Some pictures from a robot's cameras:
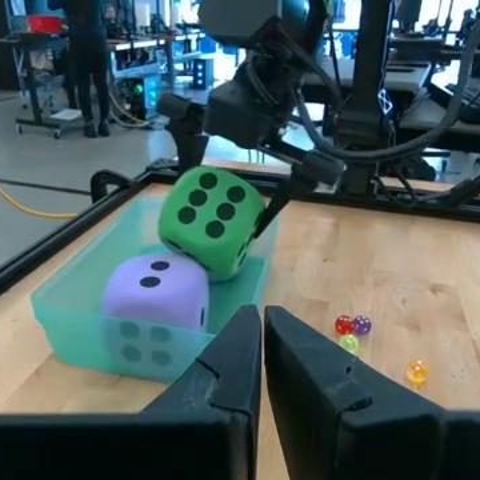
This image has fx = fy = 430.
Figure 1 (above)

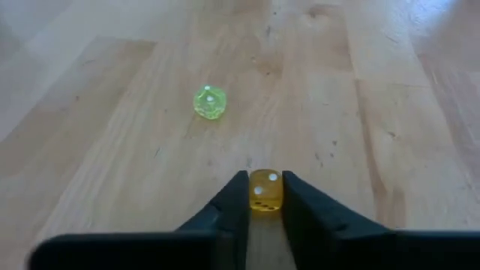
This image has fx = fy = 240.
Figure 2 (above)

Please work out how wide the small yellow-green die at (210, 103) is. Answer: 1.6 cm
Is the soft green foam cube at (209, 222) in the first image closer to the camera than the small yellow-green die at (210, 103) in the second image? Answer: no
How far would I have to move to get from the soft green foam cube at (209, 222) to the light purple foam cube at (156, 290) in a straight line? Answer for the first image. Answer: 9.2 cm
